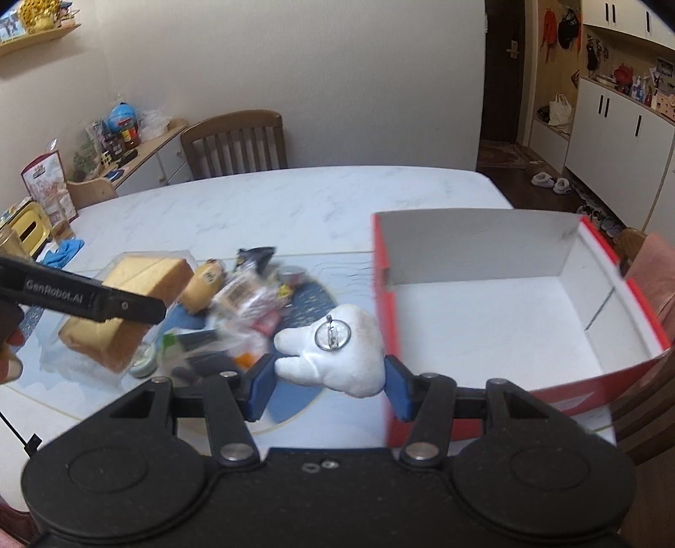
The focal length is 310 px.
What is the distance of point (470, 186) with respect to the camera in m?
0.569

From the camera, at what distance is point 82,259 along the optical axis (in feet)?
1.778

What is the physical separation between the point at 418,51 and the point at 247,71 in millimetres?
697

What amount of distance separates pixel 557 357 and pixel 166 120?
59.83 inches

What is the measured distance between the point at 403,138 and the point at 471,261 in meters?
1.081

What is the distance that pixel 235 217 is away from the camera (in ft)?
1.836

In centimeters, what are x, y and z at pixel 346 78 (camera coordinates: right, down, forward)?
(5.8, -84.2, 106.2)

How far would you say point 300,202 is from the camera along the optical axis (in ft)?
1.867

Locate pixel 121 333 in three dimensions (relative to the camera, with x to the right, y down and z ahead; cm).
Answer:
(-13.1, 2.8, 16.3)

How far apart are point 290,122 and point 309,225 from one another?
3.018 ft

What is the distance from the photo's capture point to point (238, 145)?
48.70 inches

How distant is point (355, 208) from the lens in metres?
0.537

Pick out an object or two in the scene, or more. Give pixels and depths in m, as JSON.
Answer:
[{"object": "white tooth-shaped plush", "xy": [338, 358], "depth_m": 0.135}, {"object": "yellow bottle", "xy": [207, 283], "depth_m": 0.381}, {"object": "blue mat", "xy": [304, 295], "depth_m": 0.404}, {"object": "bread", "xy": [144, 276], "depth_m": 0.200}]

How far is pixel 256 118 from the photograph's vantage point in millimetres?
1106

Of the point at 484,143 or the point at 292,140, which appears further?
the point at 484,143

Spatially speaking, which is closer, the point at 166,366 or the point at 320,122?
the point at 166,366

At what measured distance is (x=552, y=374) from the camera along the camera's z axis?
27.7 cm

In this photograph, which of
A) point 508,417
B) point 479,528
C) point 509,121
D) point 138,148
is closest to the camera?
point 479,528
